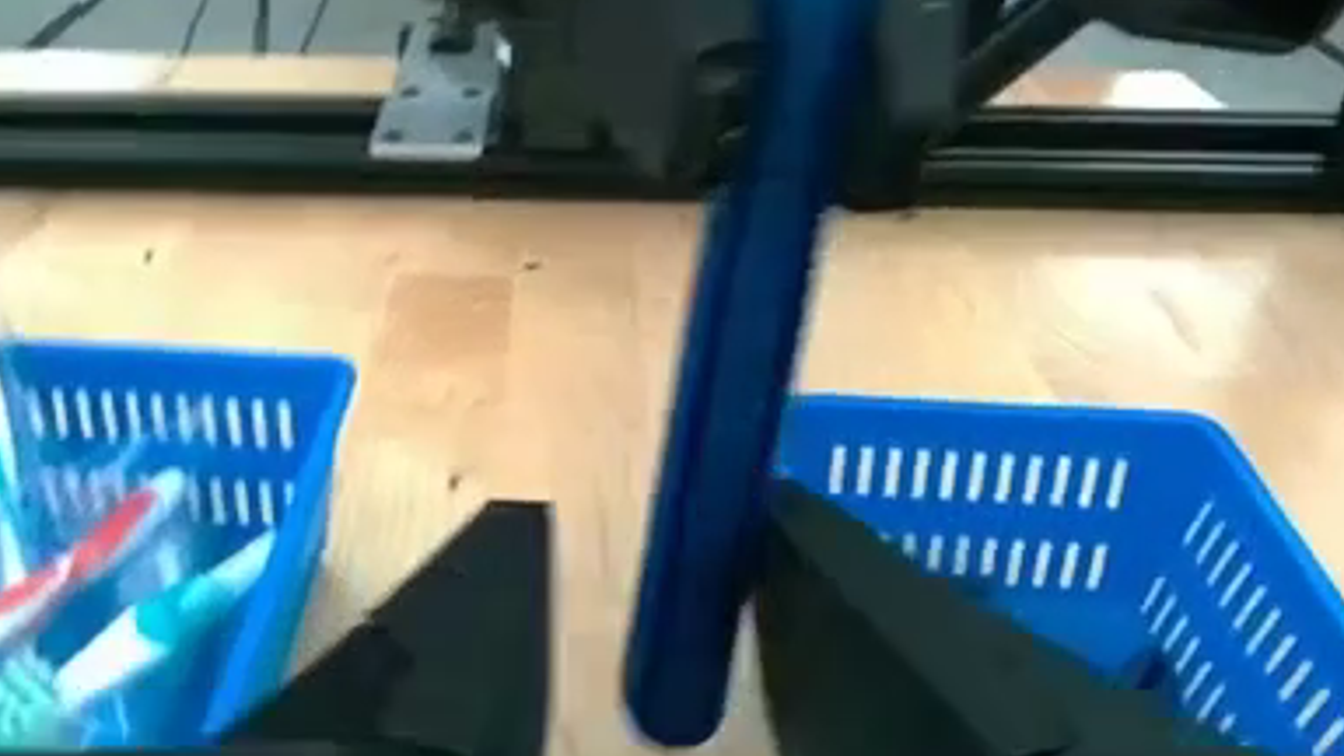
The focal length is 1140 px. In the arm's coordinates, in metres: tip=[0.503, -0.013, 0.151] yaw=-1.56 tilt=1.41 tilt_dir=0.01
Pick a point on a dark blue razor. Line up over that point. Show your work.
Dark blue razor: pixel (771, 208)
Going straight down, the gripper lands at: (642, 521)
Gap right in the picture ≈ 0.008 m
Gap up in the picture ≈ -0.007 m (measured in the arm's xy plane; from this camera angle, the point appears above the landing spot)
Picture right, in the arm's axes = (cos(yaw), sin(yaw)) = (cos(-1.56), sin(-1.56)) = (0.011, -1.000)
Picture up, in the arm's axes = (-sin(yaw), cos(yaw)) = (1.000, 0.011)
Move = gap right × picture right + gap up × picture up = 0.008 × (0.011, -1.000) + (-0.007) × (1.000, 0.011) = (-0.007, -0.008) m
New position = tip + move = (0.503, -0.013) + (-0.007, -0.008) = (0.496, -0.021) m
Distance to move = √((-0.007)² + (-0.008)²) = 0.011 m
Lined up to begin with (within 0.02 m)? 0.011 < 0.02, so yes
